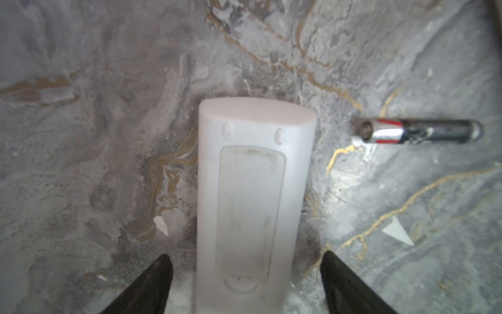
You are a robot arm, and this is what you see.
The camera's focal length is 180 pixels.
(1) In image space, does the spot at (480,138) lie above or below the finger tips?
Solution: above
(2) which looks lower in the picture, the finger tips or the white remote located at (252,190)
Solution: the finger tips
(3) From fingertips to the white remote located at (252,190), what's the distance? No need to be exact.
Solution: 4 cm
